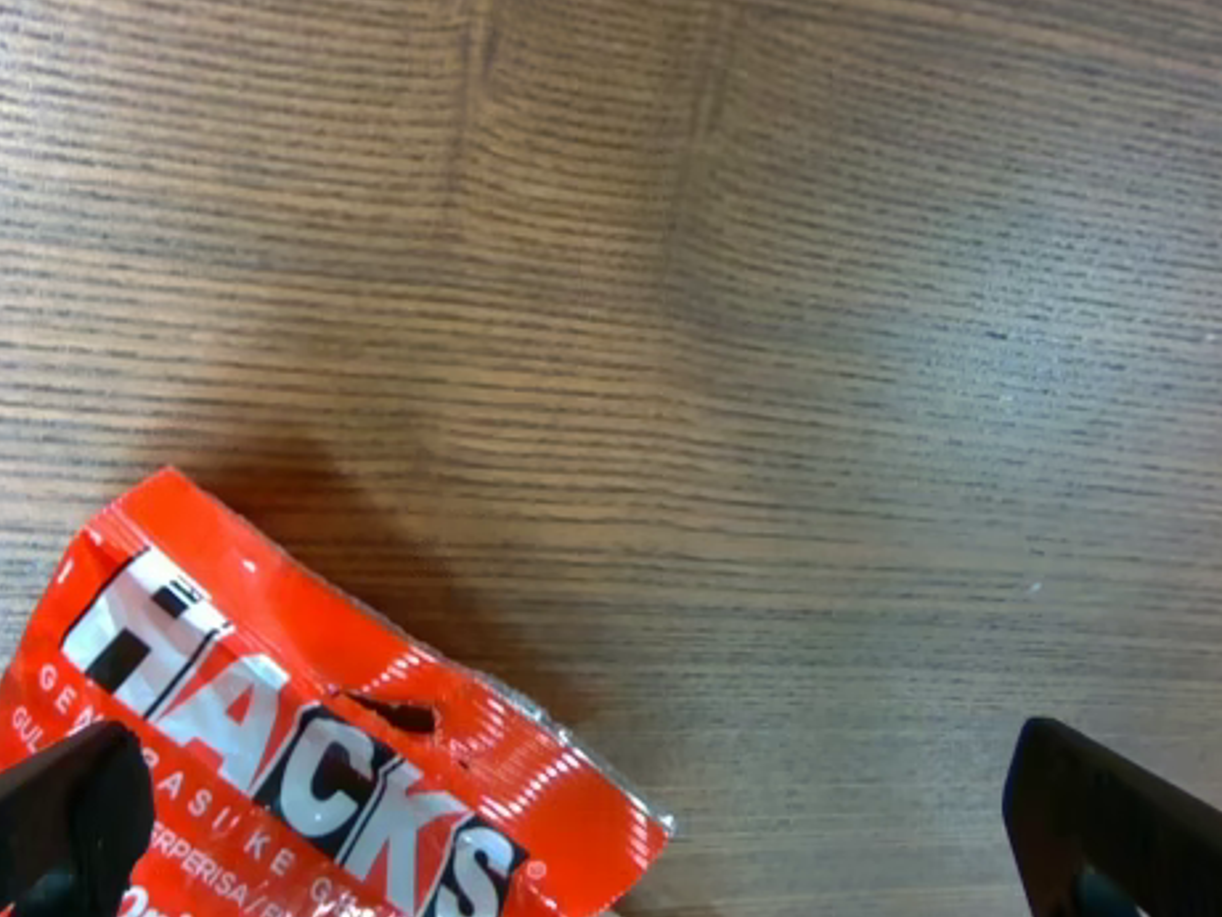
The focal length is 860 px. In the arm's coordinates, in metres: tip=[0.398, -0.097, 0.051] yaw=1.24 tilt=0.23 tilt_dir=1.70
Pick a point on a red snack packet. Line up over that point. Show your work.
Red snack packet: at (385, 807)
Going straight down, the gripper lands at: (497, 532)
Offset right in the picture: about -0.021 m
Offset up in the picture: about -0.036 m
Picture right, in the arm's axes = (cos(yaw), sin(yaw)) = (cos(1.24), sin(1.24)) = (0.325, 0.946)
Picture up, in the arm's axes = (-sin(yaw), cos(yaw)) = (-0.946, 0.325)
Move = offset right * picture right + offset up * picture up = -0.021 * (0.325, 0.946) + (-0.036) * (-0.946, 0.325) = (0.027, -0.032) m
Target = tip + move = (0.398, -0.097) + (0.027, -0.032) = (0.425, -0.129) m
Length of the move = sqrt(0.027^2 + (-0.032)^2) = 0.042 m
Lined up before moving (within 0.02 m)? 0.042 >= 0.02, so no
